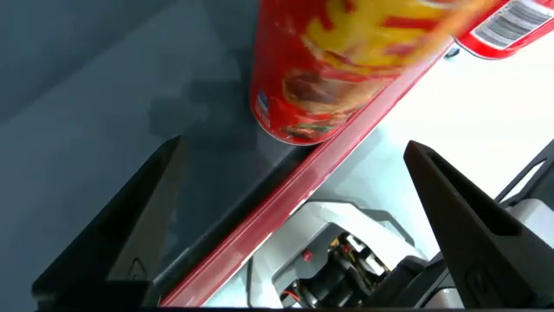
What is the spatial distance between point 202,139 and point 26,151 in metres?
0.111

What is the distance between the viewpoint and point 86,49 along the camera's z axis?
20.1cm

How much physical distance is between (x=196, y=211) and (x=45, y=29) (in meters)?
0.169

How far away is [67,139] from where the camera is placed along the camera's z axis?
187 millimetres

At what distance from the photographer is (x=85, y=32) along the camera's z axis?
0.204m

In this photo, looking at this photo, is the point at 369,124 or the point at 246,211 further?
the point at 369,124

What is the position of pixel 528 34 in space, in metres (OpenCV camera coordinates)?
(0.155, -0.079, 0.177)

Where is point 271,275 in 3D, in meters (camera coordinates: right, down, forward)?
(-0.015, 0.367, 0.941)

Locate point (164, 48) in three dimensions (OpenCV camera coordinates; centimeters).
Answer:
(-8.0, -8.2, 20.5)

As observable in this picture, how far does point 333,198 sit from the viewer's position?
111.5 centimetres

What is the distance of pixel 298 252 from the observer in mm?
961

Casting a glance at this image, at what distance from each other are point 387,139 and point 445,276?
3.168ft

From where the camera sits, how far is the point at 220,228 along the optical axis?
0.593 feet

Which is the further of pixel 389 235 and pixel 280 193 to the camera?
pixel 389 235

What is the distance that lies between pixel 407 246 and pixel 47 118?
107.6 centimetres

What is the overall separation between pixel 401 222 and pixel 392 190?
0.444 ft

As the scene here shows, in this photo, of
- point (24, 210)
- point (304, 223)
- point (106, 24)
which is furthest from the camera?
point (304, 223)

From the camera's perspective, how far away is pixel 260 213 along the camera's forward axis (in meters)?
0.185

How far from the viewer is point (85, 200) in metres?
0.179

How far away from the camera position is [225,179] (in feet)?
0.611

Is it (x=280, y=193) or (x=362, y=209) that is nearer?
(x=280, y=193)

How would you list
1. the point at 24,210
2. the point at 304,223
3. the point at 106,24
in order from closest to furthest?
the point at 24,210 < the point at 106,24 < the point at 304,223

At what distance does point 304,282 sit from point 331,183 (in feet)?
1.281
